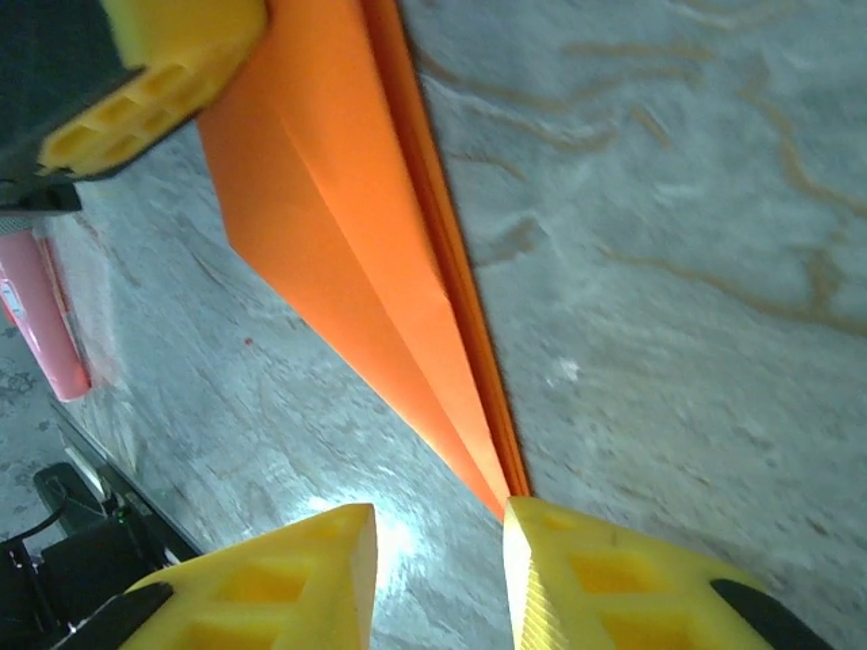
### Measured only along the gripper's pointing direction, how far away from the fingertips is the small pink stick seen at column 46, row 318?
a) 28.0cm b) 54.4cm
a

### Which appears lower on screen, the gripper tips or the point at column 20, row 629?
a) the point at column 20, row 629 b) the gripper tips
a

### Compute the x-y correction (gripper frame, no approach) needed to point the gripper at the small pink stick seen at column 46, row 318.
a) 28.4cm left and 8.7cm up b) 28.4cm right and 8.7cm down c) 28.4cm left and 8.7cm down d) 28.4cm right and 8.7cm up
c

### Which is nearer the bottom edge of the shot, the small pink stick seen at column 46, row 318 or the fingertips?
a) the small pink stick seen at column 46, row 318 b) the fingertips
b

